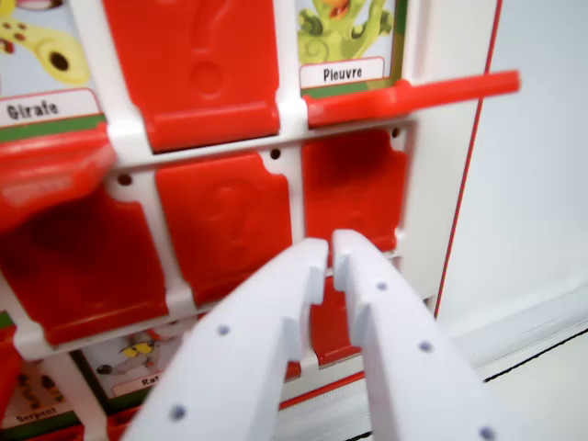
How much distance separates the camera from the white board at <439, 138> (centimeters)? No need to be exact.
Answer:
About 8cm.
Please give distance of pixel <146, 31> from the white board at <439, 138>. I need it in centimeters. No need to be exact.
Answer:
Around 7cm, point to point.
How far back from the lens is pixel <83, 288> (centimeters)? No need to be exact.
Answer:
Close to 7cm.
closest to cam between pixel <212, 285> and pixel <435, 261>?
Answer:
Pixel <212, 285> is nearer the lens.
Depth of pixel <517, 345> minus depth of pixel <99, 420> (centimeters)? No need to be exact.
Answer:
About 5cm.
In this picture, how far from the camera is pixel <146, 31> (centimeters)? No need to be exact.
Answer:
Approximately 5cm.
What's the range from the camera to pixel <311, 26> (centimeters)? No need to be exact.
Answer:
I'd say 7cm.
